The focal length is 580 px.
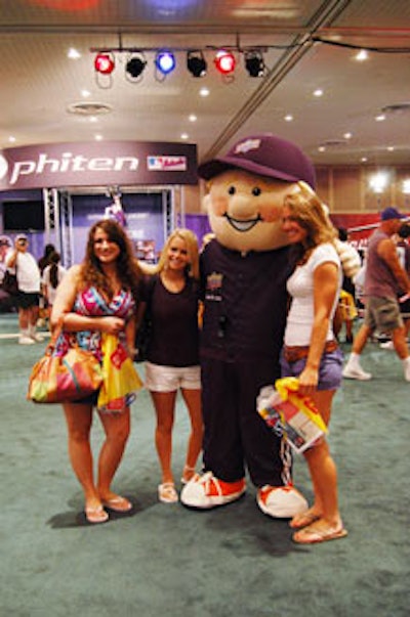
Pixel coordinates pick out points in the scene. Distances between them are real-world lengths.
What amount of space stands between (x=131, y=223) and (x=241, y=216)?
9.08 m

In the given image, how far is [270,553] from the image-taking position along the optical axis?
86.7 inches

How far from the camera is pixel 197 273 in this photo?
265 cm

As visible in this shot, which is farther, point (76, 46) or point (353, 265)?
point (76, 46)

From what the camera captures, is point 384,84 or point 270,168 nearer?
point 270,168

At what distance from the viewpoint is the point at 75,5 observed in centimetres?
548

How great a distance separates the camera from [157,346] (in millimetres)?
2605

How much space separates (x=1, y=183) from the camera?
9047 mm

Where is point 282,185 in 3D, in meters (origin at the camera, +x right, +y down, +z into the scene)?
(0.32, -0.52, 2.45)

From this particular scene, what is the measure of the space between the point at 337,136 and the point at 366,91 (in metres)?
3.33

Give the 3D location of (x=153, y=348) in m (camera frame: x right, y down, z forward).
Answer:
(-0.23, 0.18, 2.62)

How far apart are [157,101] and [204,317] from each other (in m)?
7.07

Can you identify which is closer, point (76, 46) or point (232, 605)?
point (232, 605)

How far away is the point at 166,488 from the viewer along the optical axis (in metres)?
2.70

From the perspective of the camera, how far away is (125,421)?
2494 mm

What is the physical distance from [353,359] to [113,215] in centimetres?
668

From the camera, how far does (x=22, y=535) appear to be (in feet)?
7.80

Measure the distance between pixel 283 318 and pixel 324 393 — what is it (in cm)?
36

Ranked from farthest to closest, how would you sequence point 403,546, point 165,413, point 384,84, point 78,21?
point 384,84
point 78,21
point 165,413
point 403,546

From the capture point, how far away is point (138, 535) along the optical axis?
2.35 m

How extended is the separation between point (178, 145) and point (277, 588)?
25.2 feet

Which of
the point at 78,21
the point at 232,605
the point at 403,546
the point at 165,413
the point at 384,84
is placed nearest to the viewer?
the point at 232,605

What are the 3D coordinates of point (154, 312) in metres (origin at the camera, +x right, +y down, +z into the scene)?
(-0.22, 0.02, 2.58)
